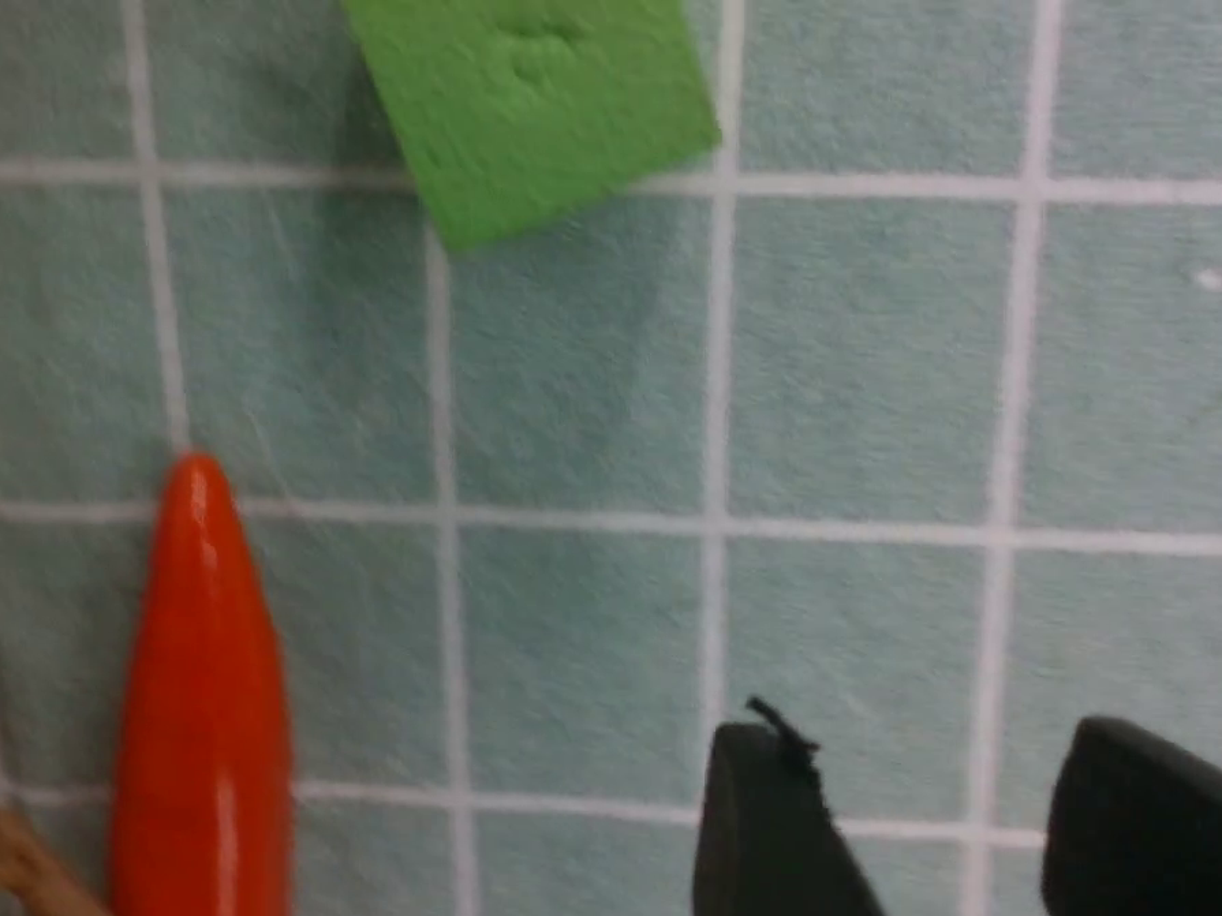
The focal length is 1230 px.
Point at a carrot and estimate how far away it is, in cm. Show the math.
Location: (201, 710)
Endpoints: (122, 718), (288, 718)
Size in pixels = 288 - 122 = 166 px
Real size ≈ 2.5 cm
Depth = focal length · real size / size in pixels = 1230 · 2.5 / 166 = 18.5 cm
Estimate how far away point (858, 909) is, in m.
0.086
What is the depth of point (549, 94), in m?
0.140
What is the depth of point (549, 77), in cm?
13.9
